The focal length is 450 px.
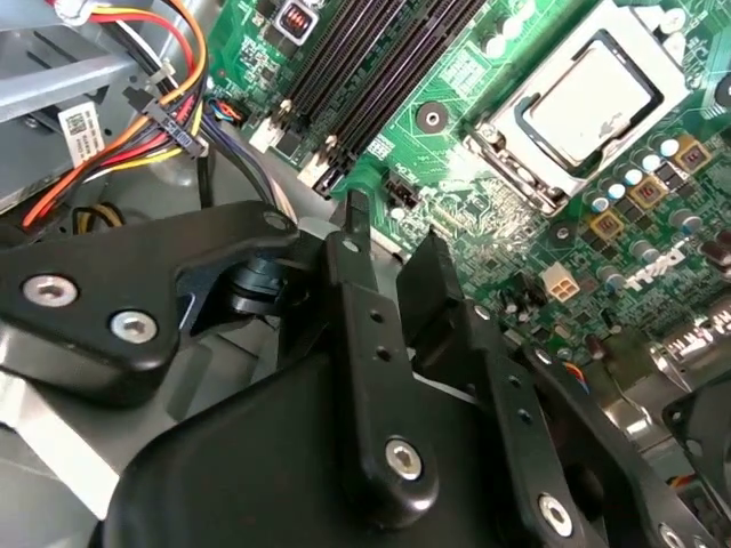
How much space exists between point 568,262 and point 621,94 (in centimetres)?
7.2

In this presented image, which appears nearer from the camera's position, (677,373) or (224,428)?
(224,428)

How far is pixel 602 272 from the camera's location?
19.7 cm

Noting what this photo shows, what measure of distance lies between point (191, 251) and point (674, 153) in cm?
16.9

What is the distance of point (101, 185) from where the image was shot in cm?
19.6

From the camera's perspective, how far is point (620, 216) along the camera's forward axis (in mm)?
184

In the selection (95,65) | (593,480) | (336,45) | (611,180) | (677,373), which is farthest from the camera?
(677,373)

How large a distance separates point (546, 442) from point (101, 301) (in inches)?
3.14

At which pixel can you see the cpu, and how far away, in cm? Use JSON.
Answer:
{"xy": [594, 96], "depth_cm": 15.4}

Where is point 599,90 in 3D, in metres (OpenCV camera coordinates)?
(0.080, -0.062, 0.153)

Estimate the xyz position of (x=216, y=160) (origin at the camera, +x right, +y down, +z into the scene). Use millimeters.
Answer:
(-63, -48, 192)

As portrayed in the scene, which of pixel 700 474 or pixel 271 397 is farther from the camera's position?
pixel 700 474

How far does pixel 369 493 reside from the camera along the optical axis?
0.06 meters

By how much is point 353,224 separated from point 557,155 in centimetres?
8.9

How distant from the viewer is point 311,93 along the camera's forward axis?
16.0 cm

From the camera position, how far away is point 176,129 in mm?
138

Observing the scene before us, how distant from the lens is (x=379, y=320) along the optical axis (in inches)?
3.63

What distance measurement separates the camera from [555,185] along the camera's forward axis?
171mm
